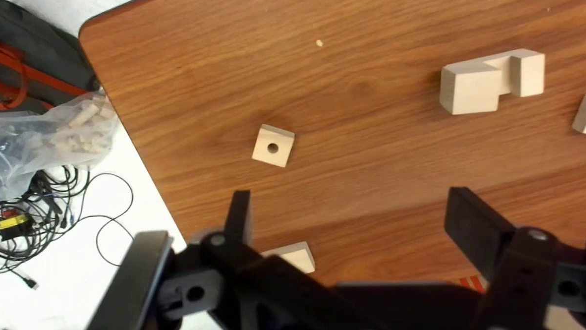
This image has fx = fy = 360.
Input: Tell me whether the surface at (435, 226) is closer to the camera than the surface at (308, 52). Return a boolean.
Output: false
Input: Tell me whether the surface at (474, 2) is closer to the camera than the surface at (353, 173). Return a boolean.
Output: true
Input: Guess how far the surface at (471, 42) is from the lens. [centimeters]
Output: about 27.5cm
Input: the depth at the surface at (491, 53) in centimeters?
Output: about 27.8cm
Input: Give me the depth of the surface at (561, 150). [centimeters]
Output: about 30.6cm
Input: How much distance lies between the surface at (353, 173) and the surface at (491, 53), point to point in centimeters?
Output: about 14.4cm
